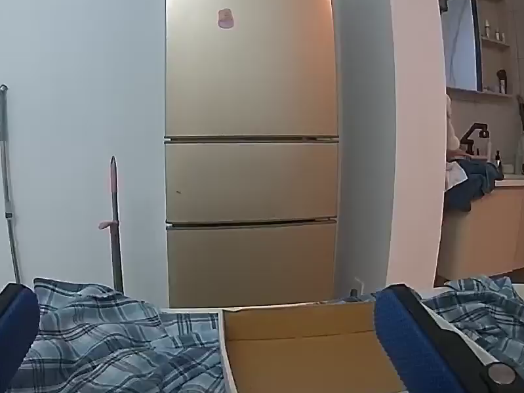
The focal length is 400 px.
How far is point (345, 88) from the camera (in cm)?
168.9
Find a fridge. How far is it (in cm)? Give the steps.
Location: (249, 98)
Edge pixels: (166, 100), (336, 100)
Size in pixels = 336 - 166 = 170 px
True size ≈ 51.8 cm
Distance = focal length × true size / size in pixels = 400 × 51.8 / 170 = 121.9 cm
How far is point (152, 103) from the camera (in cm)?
163.8
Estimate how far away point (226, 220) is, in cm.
117.9
